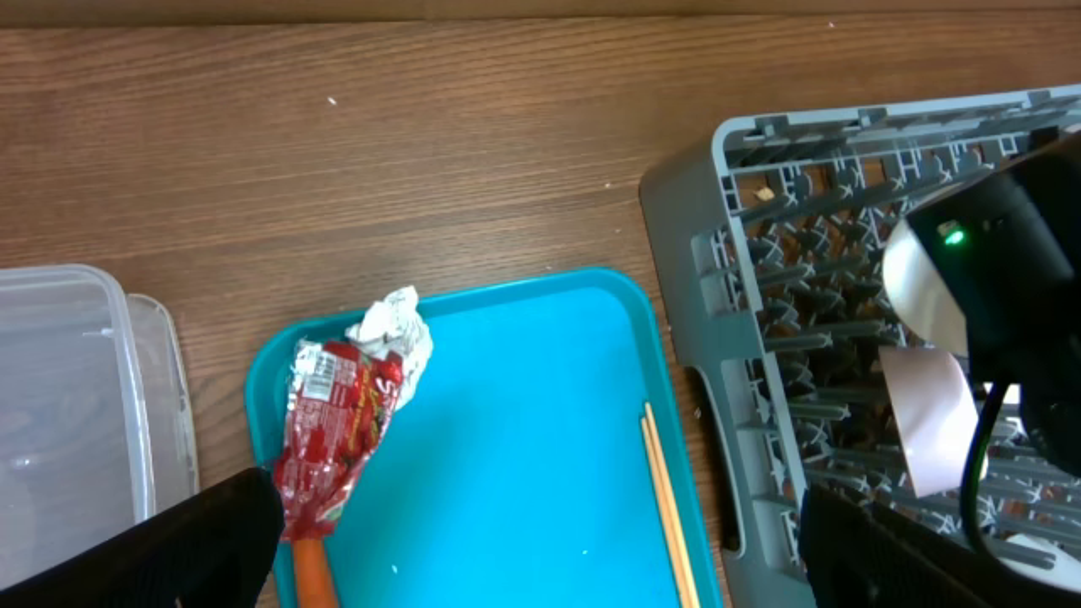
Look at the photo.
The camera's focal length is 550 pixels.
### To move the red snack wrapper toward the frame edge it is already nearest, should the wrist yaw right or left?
right

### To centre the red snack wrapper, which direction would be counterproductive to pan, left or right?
right

